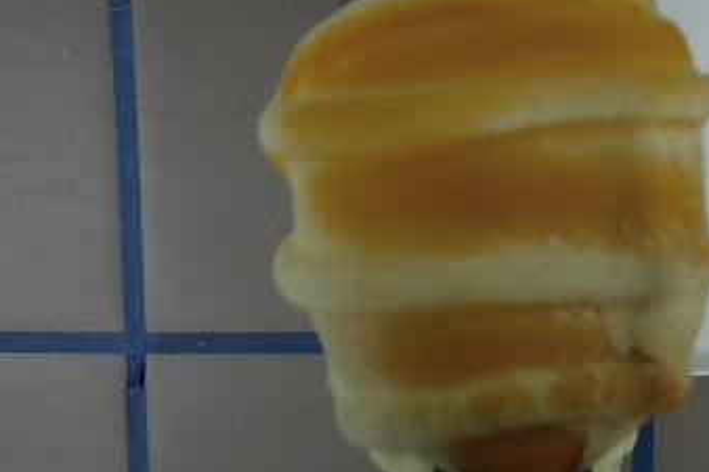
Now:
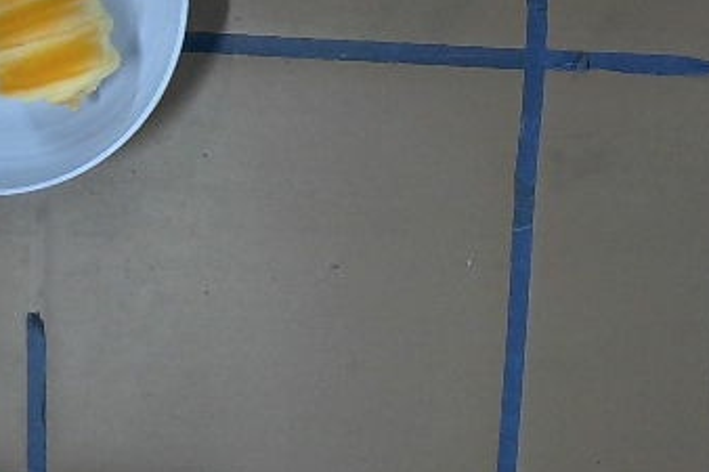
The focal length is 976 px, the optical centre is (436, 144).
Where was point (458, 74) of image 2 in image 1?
out of view
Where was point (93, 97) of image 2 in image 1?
out of view
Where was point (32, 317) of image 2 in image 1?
out of view
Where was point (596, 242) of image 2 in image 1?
[204, 19]
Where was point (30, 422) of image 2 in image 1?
out of view
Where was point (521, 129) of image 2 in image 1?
out of view
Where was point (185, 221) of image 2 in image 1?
out of view
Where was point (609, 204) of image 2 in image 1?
out of view
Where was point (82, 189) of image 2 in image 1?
out of view
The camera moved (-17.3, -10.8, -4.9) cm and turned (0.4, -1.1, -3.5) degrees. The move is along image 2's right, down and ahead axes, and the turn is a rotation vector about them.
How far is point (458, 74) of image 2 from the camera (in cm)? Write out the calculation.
In image 1: out of view, so can't triangulate
Depth: about 48.3 cm
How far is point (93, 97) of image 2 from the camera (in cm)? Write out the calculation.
In image 1: out of view, so can't triangulate
Depth: about 48.6 cm
